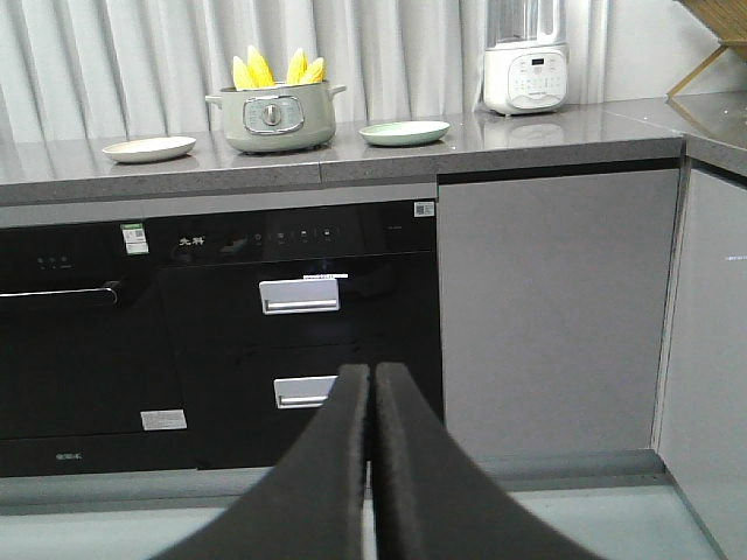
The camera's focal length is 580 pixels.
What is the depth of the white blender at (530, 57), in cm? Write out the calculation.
Physical size ≈ 20.5 cm
Endpoints: (484, 57), (567, 57)
Size in the image = 567 - 484 = 83 px
Distance from the camera = focal length · physical size / size in the image = 580 · 20.5 / 83 = 143.3 cm
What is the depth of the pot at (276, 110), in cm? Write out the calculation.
Physical size ≈ 12.5 cm
Endpoints: (275, 86), (280, 150)
Size in the image = √((280 - 275)² + (150 - 86)²) = 64 px
Distance from the camera = focal length · physical size / size in the image = 580 · 12.5 / 64 = 113.3 cm
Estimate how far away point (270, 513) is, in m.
0.066
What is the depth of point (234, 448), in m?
1.366
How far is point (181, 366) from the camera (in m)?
1.285
